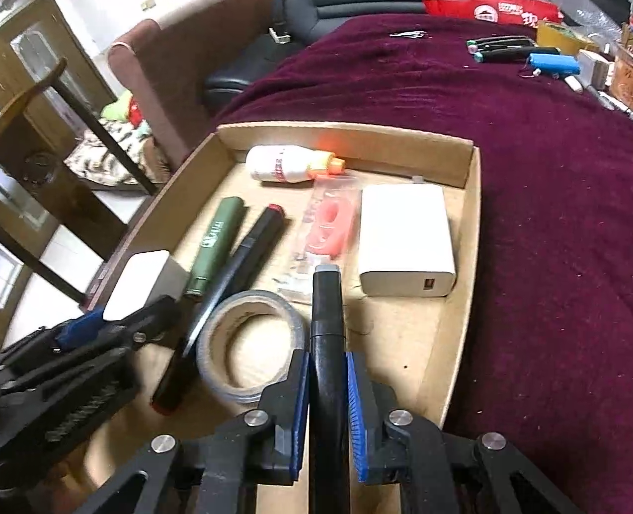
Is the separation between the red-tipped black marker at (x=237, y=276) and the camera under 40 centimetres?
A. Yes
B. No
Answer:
A
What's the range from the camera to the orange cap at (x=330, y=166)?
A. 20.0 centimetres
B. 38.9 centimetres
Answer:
A
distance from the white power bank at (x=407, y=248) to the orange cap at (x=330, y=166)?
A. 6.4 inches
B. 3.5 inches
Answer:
B
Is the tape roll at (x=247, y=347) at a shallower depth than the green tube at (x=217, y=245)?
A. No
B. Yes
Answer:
B
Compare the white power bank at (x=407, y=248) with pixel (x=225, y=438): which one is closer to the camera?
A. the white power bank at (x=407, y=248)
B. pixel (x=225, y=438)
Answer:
B
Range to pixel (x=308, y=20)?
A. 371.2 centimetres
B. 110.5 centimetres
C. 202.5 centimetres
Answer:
B
